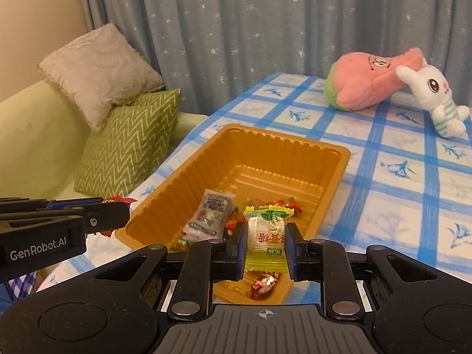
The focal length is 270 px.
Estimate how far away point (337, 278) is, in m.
0.07
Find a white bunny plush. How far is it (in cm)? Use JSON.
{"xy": [438, 97], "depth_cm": 46.4}
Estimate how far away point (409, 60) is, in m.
0.49
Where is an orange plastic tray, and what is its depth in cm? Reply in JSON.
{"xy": [324, 162], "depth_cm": 40.8}
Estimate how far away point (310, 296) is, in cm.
28.0
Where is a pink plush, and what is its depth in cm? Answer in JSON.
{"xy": [372, 79], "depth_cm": 54.0}
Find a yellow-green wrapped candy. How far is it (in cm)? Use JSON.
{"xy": [268, 236], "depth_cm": 14.1}
